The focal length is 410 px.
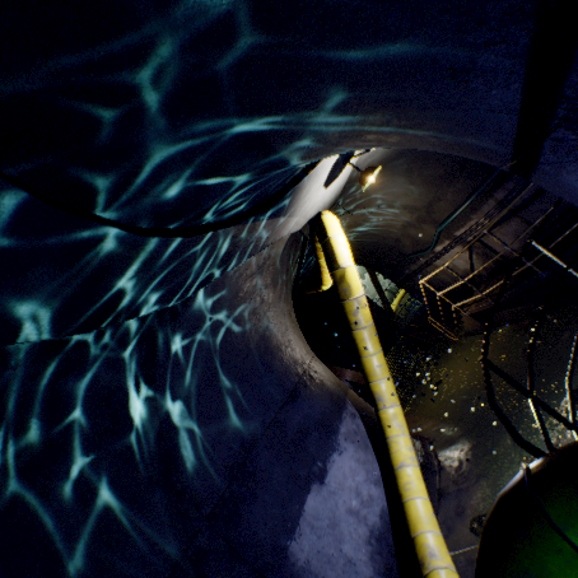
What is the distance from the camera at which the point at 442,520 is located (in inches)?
220

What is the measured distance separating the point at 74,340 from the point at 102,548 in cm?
165

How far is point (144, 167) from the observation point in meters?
2.14

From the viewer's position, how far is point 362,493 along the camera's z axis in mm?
5598

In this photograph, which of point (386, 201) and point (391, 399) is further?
point (386, 201)

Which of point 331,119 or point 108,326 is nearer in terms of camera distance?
point 331,119

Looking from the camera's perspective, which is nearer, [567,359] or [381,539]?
[381,539]

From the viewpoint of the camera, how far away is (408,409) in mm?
10791

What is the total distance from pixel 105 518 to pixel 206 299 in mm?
2380

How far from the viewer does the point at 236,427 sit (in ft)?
16.9

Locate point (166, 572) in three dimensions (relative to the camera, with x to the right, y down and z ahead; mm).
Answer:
(-1059, 2460, 3464)

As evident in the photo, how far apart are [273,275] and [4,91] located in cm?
528

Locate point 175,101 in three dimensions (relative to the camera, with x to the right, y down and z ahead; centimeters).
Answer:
(-48, -79, 178)

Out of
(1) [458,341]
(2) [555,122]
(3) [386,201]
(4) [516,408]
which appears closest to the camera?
(2) [555,122]

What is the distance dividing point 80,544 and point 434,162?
8055 mm

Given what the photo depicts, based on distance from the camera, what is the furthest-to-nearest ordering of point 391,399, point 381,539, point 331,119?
point 391,399, point 381,539, point 331,119

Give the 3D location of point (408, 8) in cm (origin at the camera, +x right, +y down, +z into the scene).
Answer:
(43, -101, 150)

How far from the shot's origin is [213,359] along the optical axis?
5100mm

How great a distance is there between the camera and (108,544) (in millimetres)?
3164

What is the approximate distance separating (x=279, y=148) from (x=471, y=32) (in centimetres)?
122

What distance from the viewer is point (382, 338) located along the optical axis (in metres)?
18.9

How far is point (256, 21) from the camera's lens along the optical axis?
4.95 feet

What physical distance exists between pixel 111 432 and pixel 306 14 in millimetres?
3346
